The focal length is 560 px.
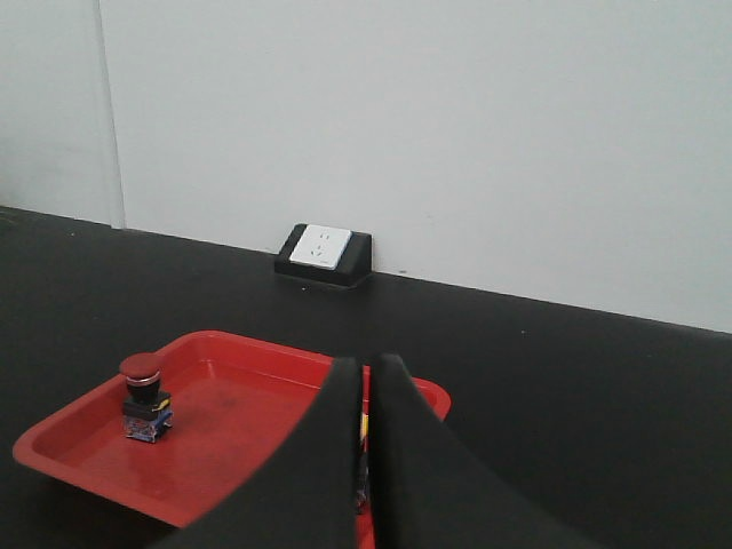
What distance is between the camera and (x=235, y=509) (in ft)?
0.22

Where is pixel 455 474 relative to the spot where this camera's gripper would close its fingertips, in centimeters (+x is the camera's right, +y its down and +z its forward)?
(1.2, -0.1, -4.6)

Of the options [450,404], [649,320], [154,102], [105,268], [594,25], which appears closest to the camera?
[450,404]

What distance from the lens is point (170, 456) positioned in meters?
0.52

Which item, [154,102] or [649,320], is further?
[154,102]

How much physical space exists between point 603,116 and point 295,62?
489 millimetres

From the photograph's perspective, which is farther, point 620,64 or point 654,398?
point 620,64

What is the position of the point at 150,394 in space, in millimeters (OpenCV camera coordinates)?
(-197, 127, 524)

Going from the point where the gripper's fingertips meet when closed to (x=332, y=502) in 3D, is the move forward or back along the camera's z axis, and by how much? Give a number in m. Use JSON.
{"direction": "back", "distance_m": 0.053}

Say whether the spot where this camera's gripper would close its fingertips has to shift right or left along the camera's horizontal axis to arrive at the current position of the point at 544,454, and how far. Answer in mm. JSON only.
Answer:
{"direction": "right", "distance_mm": 172}

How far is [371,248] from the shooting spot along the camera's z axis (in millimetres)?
987

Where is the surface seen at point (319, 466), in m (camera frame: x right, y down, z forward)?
(-0.006, 0.028, 0.076)

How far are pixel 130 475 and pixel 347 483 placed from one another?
494 mm

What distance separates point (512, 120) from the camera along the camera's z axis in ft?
2.73

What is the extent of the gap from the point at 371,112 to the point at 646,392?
0.57 metres

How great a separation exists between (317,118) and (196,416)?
0.56 m

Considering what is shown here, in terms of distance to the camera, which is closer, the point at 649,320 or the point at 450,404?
the point at 450,404

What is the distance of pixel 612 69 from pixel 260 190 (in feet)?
2.02

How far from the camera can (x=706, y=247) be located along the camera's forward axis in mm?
782

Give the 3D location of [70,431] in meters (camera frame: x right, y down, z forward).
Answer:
(-0.271, 0.161, 0.525)

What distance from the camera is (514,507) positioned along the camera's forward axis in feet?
0.22

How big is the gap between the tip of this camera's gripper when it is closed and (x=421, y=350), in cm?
61.9

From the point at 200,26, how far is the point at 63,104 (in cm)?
38.8

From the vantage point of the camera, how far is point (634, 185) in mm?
794

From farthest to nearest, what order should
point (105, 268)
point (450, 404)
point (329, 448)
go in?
point (105, 268)
point (450, 404)
point (329, 448)

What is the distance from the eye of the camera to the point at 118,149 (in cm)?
116.2

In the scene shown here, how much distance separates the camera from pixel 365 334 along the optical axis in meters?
0.77
